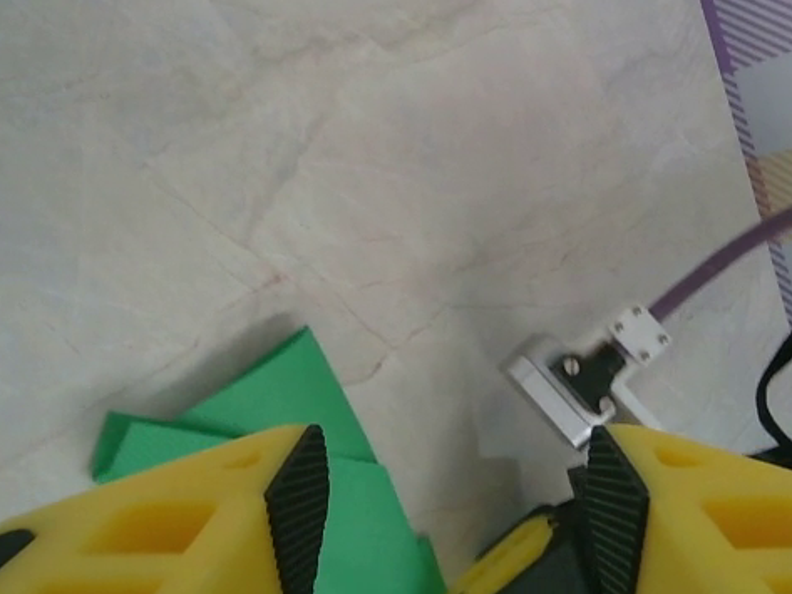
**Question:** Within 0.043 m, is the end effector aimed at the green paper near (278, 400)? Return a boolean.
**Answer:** false

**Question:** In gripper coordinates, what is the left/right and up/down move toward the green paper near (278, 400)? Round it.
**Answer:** 0.06 m left, 0.08 m down

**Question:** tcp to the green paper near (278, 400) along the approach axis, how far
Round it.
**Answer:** about 0.10 m

